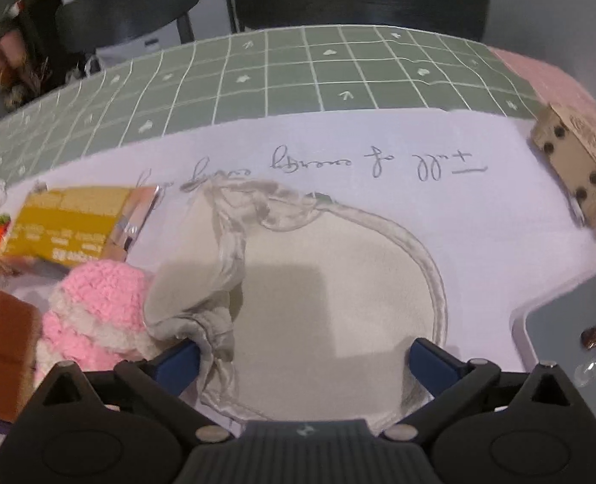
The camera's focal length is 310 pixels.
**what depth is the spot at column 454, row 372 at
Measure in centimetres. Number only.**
9

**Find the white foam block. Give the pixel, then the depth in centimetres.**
not found

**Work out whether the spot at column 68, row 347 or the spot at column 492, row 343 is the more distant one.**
spot at column 492, row 343

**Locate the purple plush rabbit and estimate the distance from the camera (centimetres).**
not in frame

